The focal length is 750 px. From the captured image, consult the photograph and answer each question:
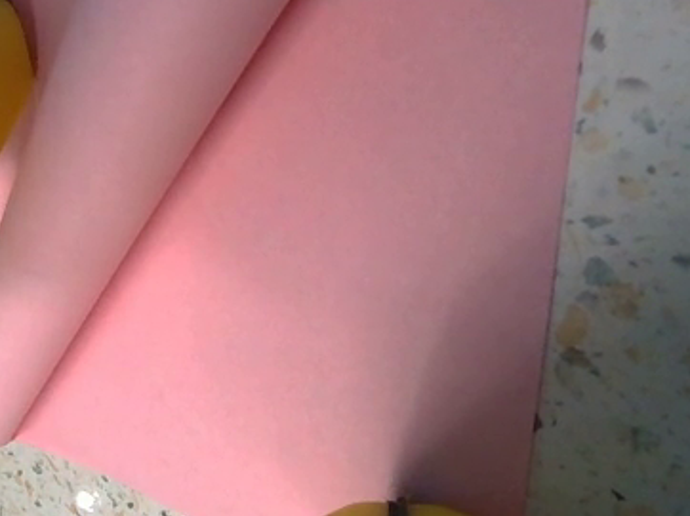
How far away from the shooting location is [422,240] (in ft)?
0.265

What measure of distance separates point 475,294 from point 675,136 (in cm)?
2.6

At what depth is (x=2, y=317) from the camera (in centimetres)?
11.0

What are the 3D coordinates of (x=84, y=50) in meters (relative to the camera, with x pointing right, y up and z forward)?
(-0.028, 0.022, 0.082)

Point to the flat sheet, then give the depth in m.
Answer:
(351, 223), 0.085 m

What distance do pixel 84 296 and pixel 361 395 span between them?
43mm

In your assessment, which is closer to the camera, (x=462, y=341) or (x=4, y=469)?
(x=462, y=341)

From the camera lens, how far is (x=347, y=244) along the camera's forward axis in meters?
0.086

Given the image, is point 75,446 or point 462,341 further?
point 75,446

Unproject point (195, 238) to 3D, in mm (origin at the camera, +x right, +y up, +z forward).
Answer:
(-19, 2, 99)

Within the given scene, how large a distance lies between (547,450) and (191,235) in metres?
0.052

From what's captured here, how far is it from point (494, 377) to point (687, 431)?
0.066 feet

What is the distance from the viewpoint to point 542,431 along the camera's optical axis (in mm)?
79

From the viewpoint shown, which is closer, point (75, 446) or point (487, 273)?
point (487, 273)

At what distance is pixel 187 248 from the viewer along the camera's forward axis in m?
0.101

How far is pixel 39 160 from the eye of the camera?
0.094 meters

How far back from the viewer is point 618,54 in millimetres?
65

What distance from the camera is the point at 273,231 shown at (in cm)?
9.2
